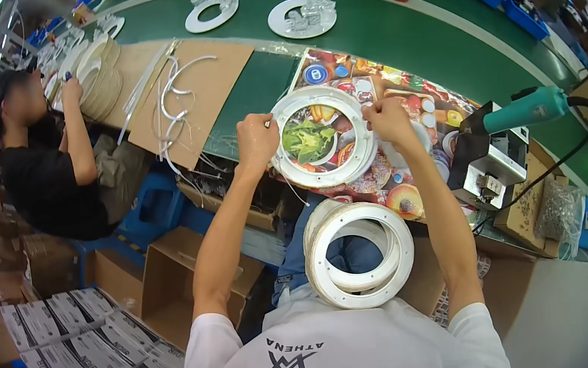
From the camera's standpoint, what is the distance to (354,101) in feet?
1.550

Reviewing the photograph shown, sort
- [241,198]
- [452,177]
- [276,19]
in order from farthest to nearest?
[276,19] → [452,177] → [241,198]

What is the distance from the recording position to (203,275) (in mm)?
330

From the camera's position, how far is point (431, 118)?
0.459 meters

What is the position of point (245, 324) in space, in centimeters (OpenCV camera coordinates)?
(-18.8, 54.3, 76.7)

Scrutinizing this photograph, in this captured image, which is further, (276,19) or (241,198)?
(276,19)

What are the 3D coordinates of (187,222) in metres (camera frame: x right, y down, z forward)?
(-0.550, 0.201, 1.103)

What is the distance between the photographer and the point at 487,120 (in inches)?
9.82

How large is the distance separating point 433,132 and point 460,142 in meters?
0.077

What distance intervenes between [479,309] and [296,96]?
0.502 meters

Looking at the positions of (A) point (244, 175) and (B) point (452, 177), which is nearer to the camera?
(A) point (244, 175)

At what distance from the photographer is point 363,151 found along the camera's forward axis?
1.513 feet

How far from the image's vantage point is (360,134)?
46.8cm

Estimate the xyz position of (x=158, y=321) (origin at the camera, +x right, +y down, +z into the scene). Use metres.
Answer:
(-0.620, 0.624, 0.790)

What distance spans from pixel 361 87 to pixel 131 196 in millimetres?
943

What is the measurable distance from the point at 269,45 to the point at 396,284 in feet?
2.109

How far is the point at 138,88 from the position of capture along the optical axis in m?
0.585

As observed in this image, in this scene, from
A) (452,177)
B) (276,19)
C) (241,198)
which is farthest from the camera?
(276,19)

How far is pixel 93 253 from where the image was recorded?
1186mm

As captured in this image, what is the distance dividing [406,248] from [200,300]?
39.1 cm

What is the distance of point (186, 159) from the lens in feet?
1.690

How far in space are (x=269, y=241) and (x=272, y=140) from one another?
2.724ft

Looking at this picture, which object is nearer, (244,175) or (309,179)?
(244,175)
